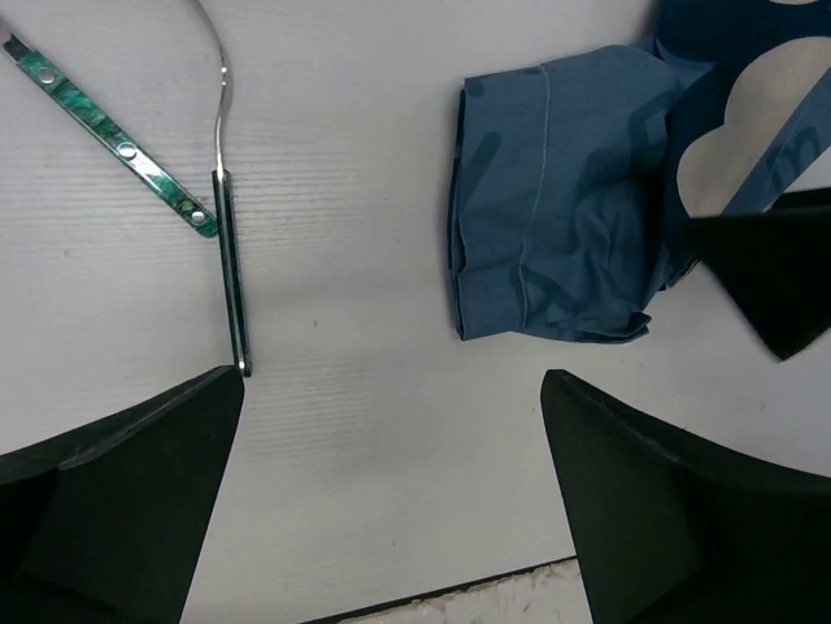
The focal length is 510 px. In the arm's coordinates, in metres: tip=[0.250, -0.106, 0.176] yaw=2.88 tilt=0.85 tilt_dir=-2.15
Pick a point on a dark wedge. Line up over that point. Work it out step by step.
Dark wedge: at (779, 280)
Going straight down, the gripper lands at: (310, 325)
Gap right in the image ≈ 0.172 m
Gap up in the image ≈ 0.029 m
Image right, in the arm's axes = (cos(yaw), sin(yaw)) = (cos(2.88), sin(2.88)) = (-0.966, 0.259)
Image up, in the arm's axes = (-sin(yaw), cos(yaw)) = (-0.259, -0.966)
Move = gap right · image right + gap up · image up = 0.172 · (-0.966, 0.259) + 0.029 · (-0.259, -0.966) = (-0.174, 0.017) m
Target = tip + move = (0.250, -0.106) + (-0.174, 0.017) = (0.076, -0.089) m
Length of the move = √((-0.174)² + 0.017²) = 0.175 m
Already lined up (within 0.02 m)? 0.175 ≥ 0.02, so no
